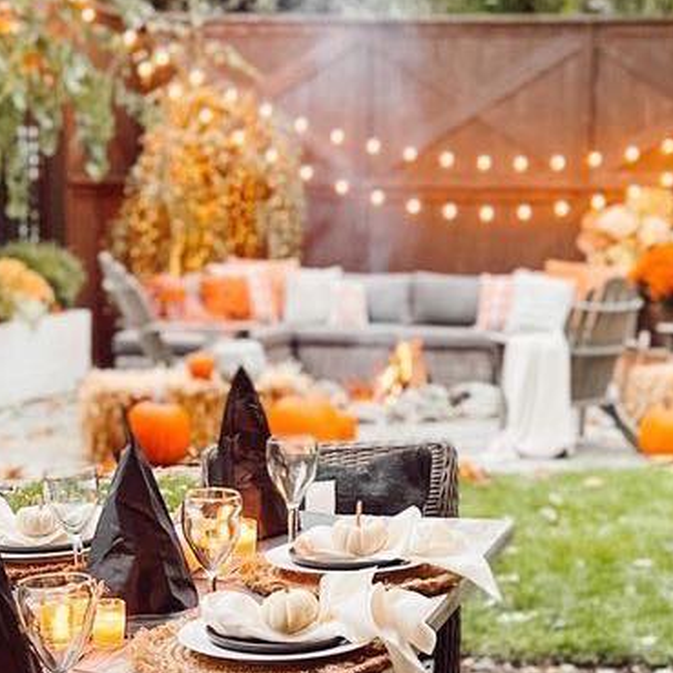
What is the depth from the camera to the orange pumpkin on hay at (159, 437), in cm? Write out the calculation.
Edge pixels: (158, 401), (158, 467)
True size parallel to the image plane ≈ 30.2 cm
Apparent size = 467 − 401 = 66 px
Focal length ≈ 1960 px
Distance from the camera = focal length × true size ÷ apparent size = 1960 × 30.2 ÷ 66 = 896.8 cm
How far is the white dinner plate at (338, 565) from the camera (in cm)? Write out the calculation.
Edge pixels: (265, 551), (421, 567)
True size parallel to the image plane ≈ 27.8 cm
Apparent size = √((421 − 265)² + (567 − 551)²) = 157 px
Distance from the camera = focal length × true size ÷ apparent size = 1960 × 27.8 ÷ 157 = 347.1 cm
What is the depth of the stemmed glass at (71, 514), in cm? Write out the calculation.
Edge pixels: (69, 473), (80, 561)
True size parallel to the image plane ≈ 15.8 cm
Apparent size = √((80 − 69)² + (561 − 473)²) = 89 px
Distance from the camera = focal length × true size ÷ apparent size = 1960 × 15.8 ÷ 89 = 348.0 cm
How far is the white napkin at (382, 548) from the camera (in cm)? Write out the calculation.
Edge pixels: (294, 542), (496, 581)
True size parallel to the image plane ≈ 37.0 cm
Apparent size = √((496 − 294)² + (581 − 542)²) = 206 px
Distance from the camera = focal length × true size ÷ apparent size = 1960 × 37.0 ÷ 206 = 352.0 cm
